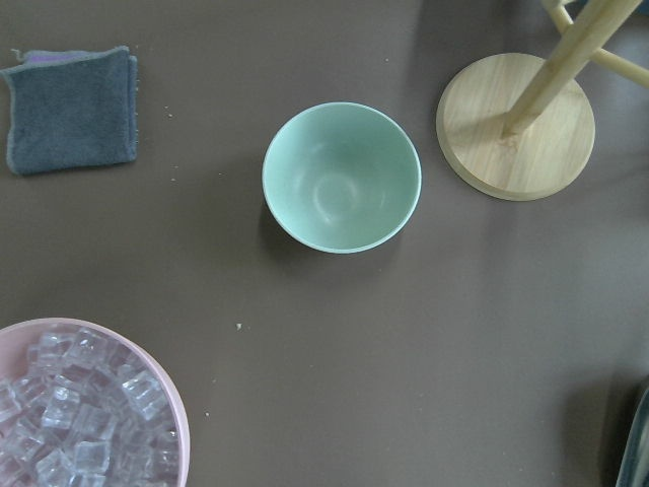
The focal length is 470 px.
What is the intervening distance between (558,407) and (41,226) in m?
0.507

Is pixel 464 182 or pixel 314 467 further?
pixel 464 182

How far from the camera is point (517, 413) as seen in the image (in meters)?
0.408

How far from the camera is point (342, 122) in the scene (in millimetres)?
421

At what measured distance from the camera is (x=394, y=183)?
42.0 centimetres

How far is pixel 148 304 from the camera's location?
0.436 m

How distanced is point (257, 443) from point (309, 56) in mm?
377

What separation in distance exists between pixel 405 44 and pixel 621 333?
13.60 inches

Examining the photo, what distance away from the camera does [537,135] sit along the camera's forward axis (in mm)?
446

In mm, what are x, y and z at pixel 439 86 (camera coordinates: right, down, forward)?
(115, -157, 473)

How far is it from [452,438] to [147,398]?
254 mm

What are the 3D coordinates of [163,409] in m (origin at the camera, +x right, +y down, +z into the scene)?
(-0.116, 0.120, 0.336)

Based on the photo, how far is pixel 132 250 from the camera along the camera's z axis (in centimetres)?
44.7

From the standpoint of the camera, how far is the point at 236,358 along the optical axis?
0.424m

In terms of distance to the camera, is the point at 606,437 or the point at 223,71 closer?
the point at 606,437

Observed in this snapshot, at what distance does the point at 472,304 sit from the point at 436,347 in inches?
2.01

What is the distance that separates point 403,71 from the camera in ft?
1.565

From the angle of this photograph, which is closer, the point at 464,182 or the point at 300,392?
the point at 300,392

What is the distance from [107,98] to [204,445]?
0.343 meters

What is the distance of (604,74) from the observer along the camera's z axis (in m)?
0.471

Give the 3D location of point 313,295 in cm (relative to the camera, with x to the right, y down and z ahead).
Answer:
(-1.1, 5.0, 43.3)
